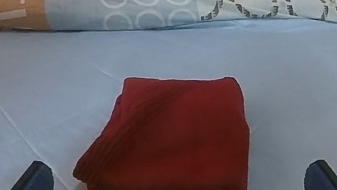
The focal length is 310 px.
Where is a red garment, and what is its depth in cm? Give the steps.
Location: (175, 148)
Edge pixels: (94, 140), (249, 146)
Size in pixels = √((249 - 94)² + (146 - 140)²) = 155 px
Physical size ≈ 19.3 cm
Depth = focal length × physical size / size in pixels = 310 × 19.3 / 155 = 38.6 cm
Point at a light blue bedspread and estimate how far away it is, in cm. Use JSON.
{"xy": [325, 108], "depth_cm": 55.1}
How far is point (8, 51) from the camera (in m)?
0.81
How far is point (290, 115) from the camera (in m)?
0.54
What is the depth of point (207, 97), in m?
0.45
